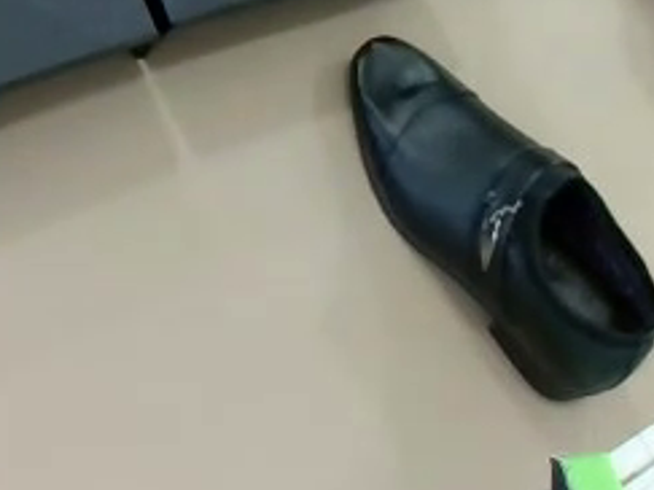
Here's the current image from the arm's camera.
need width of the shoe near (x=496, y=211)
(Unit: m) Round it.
0.10 meters

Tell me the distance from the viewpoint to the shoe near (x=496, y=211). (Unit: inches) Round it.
22 inches

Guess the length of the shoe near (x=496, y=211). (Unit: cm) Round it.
27 centimeters

